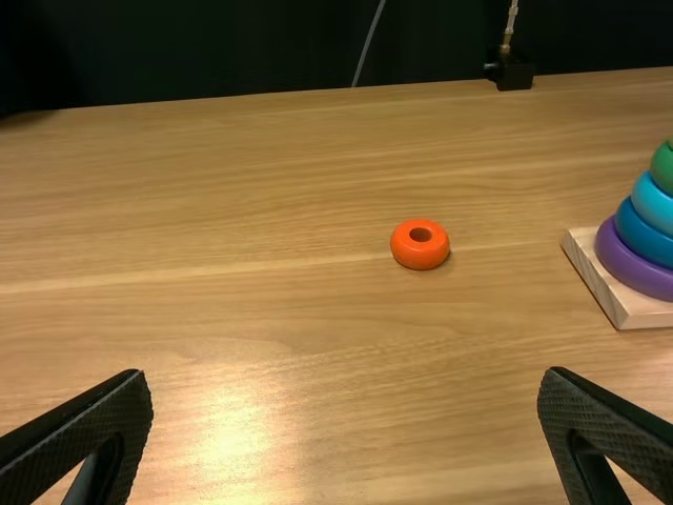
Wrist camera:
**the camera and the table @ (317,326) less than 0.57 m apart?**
yes

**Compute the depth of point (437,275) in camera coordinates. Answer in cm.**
29.9 cm

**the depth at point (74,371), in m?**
0.248 m

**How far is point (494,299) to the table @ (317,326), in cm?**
12.2 cm

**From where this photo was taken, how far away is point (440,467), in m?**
0.199 m

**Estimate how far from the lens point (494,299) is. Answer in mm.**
279 mm

